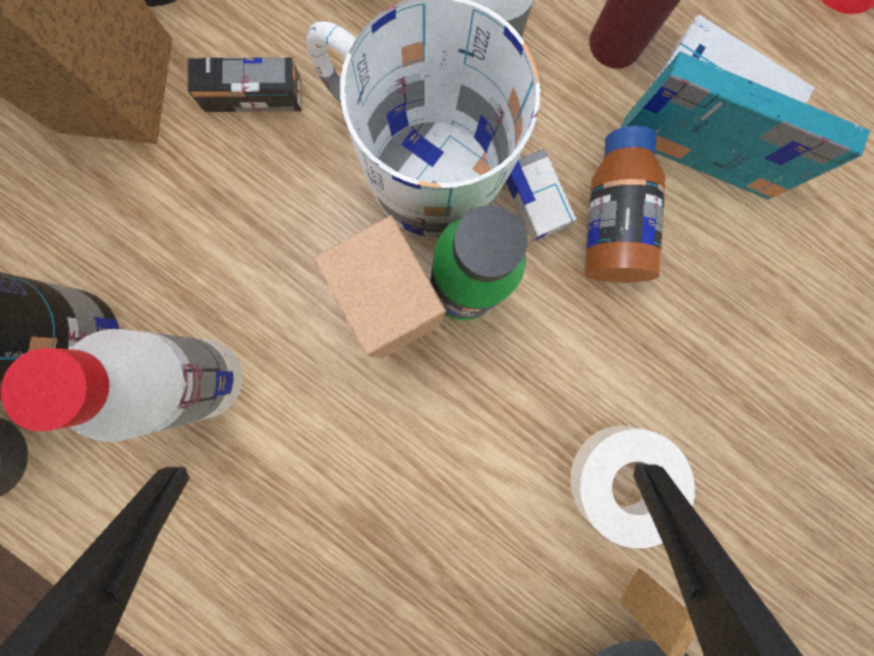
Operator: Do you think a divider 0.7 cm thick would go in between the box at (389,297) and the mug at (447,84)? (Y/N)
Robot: Y
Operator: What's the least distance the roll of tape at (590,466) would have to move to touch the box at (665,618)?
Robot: 1.9 cm
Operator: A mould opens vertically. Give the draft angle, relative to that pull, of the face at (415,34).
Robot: 1°
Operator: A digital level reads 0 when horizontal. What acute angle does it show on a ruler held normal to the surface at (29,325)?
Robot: 0°
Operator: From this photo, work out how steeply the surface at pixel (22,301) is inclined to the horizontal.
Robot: 90°
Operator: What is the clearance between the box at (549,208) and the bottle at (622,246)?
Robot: 0.7 cm
